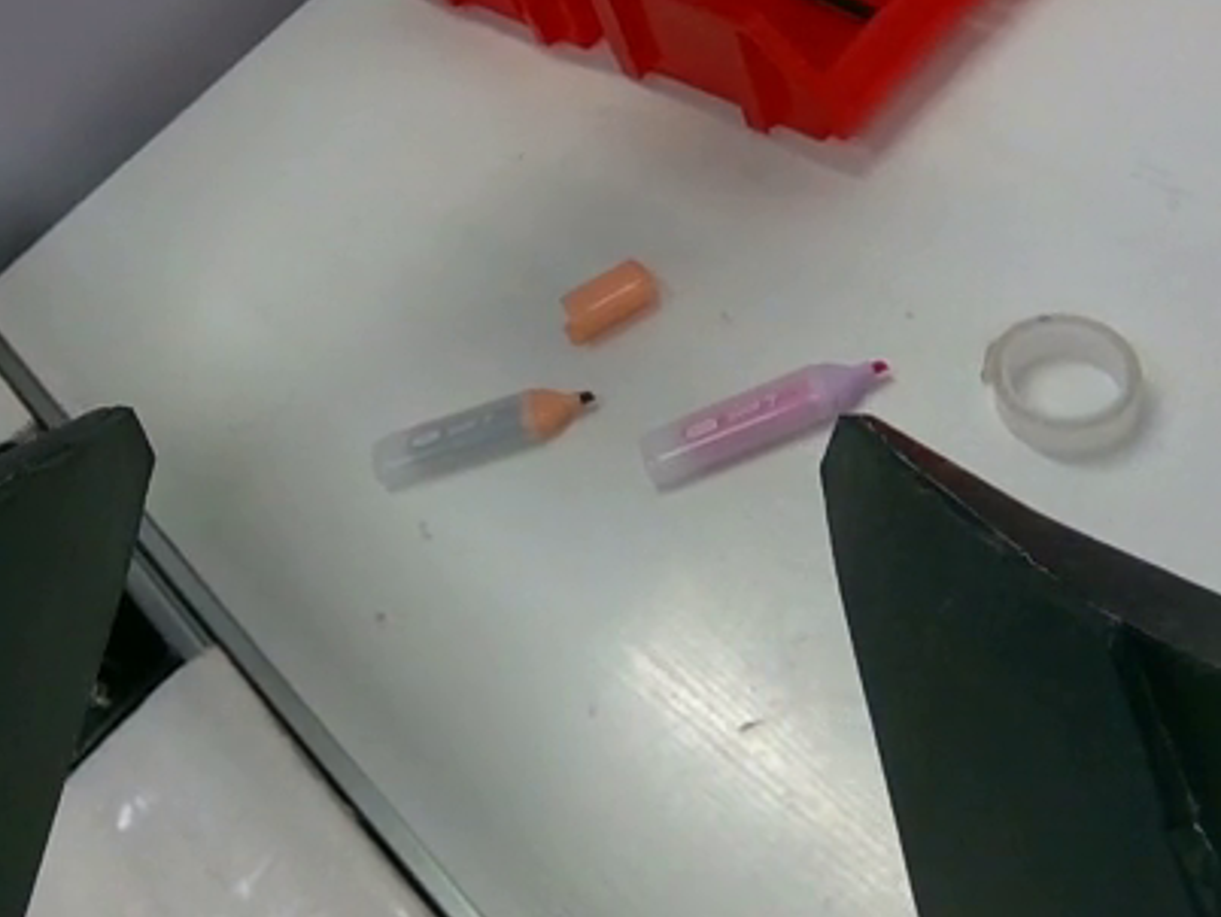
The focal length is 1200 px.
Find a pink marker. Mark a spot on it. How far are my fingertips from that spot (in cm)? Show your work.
Where the fingertips would meet: at (477, 442), depth ≈ 14.9 cm
Pink marker: at (797, 402), depth ≈ 46.9 cm
Forward = object depth - fingertip depth = 46.9 - 14.9 = 32.0 cm
Right of the fingertips ≈ 11.3 cm
Down from the fingertips ≈ 2.5 cm
Distance = √(forward² + right² + down²) = √(32.0² + 11.3² + 2.5²) = 34.0 cm
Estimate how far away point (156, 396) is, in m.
0.629
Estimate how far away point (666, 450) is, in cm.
48.1
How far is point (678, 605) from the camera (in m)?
0.448
